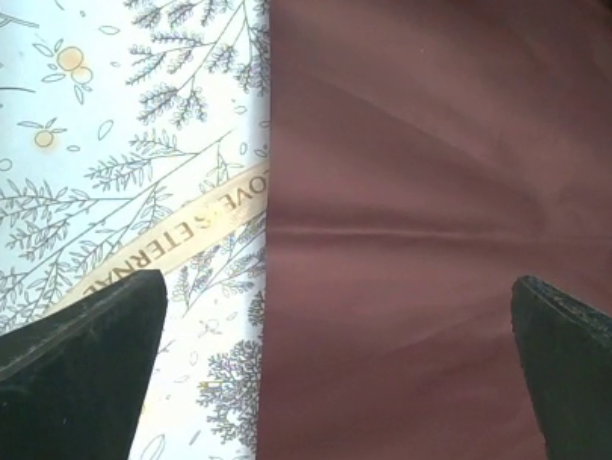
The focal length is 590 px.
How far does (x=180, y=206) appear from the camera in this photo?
31.2cm

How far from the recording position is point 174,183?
31.2 cm

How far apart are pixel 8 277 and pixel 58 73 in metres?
0.10

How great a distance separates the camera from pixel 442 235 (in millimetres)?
334

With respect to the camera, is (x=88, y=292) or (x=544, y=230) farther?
(x=544, y=230)

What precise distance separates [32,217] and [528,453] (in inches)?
11.99

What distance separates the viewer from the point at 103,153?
30.6 centimetres

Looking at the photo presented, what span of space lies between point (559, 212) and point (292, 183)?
164mm

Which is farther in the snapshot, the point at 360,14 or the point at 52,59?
the point at 360,14

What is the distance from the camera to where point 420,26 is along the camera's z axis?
0.33 m

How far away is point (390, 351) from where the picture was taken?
33.0cm

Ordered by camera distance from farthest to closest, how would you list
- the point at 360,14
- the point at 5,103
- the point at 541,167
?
the point at 541,167, the point at 360,14, the point at 5,103

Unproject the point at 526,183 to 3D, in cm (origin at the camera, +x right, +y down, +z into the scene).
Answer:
(13.1, -2.7, 34.4)

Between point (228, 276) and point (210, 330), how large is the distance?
0.098 feet

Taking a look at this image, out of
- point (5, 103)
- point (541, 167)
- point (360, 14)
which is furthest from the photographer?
point (541, 167)

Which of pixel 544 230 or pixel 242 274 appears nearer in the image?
pixel 242 274

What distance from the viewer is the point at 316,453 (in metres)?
0.32

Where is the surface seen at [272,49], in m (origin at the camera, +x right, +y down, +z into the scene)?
(-0.017, -0.096, 0.315)

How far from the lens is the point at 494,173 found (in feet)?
1.11

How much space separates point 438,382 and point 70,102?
24.8cm

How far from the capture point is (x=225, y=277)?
31.7 cm

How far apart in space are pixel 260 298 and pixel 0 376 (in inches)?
9.36

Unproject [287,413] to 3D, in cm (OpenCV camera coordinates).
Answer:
(-0.9, 9.8, 31.9)
